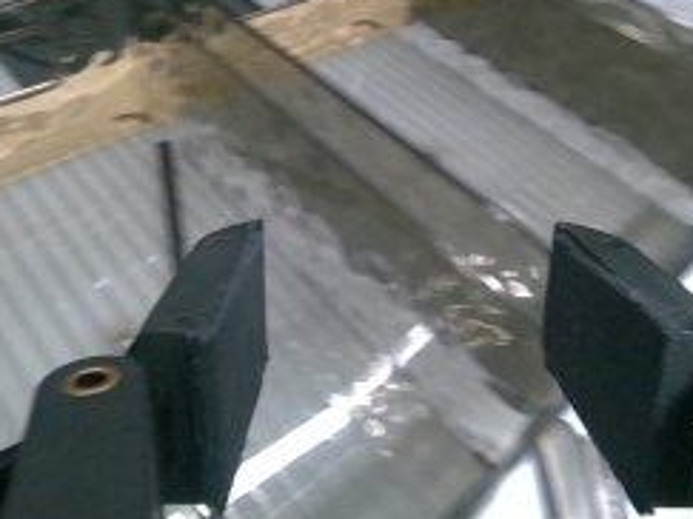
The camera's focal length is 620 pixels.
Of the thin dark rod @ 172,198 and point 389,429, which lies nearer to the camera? point 389,429
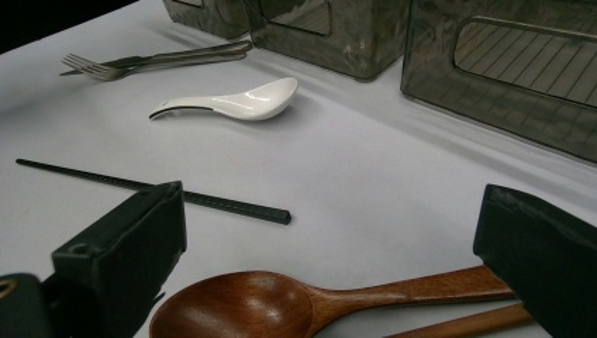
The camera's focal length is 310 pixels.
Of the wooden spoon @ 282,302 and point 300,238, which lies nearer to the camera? wooden spoon @ 282,302
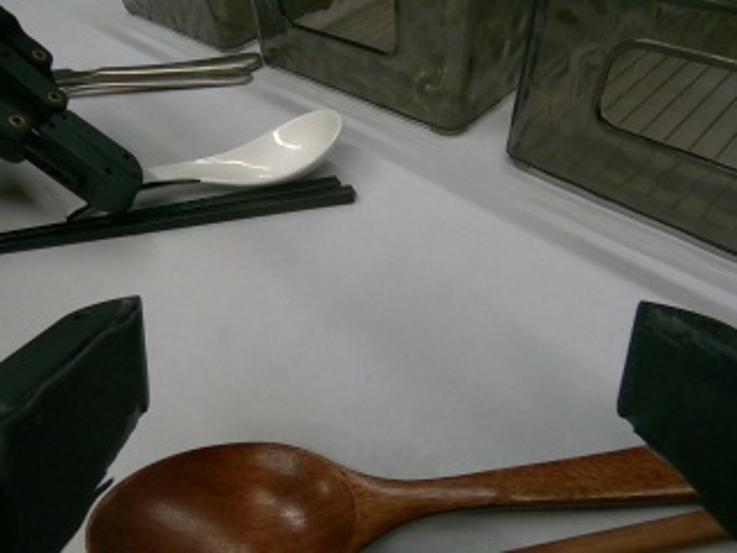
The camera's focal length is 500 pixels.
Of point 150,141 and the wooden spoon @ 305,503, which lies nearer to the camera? wooden spoon @ 305,503
